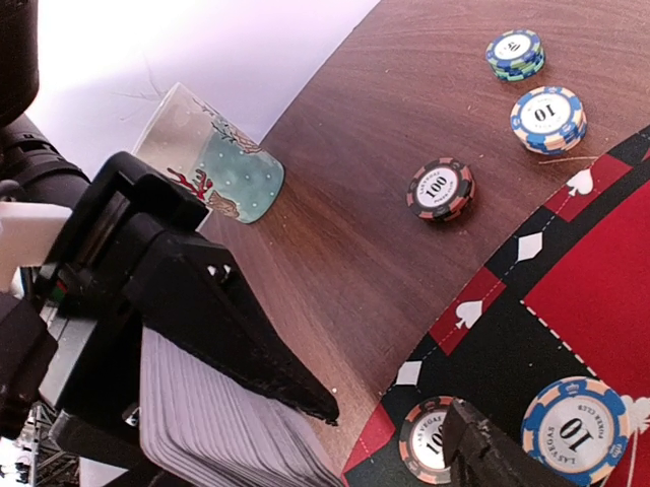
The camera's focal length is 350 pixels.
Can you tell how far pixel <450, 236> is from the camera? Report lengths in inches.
7.0 in
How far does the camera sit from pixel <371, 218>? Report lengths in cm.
22.8 cm
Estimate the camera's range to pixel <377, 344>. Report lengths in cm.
18.2 cm
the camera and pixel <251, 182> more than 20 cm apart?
yes
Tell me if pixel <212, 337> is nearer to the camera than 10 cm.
yes
